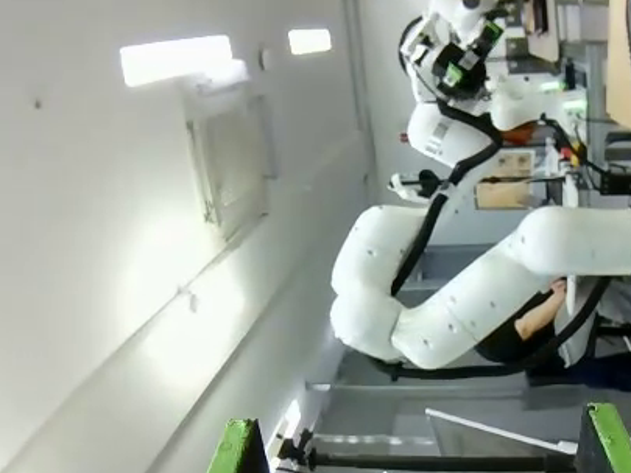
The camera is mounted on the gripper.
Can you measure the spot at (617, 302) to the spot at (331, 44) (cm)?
I get 356.7 cm.

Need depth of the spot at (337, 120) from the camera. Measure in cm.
I'd estimate 519.8 cm.

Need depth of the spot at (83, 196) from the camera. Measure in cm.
About 211.2 cm from the camera.

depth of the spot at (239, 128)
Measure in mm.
Somewhere near 3312 mm.

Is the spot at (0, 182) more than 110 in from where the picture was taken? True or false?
False.

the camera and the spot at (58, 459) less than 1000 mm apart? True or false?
False.

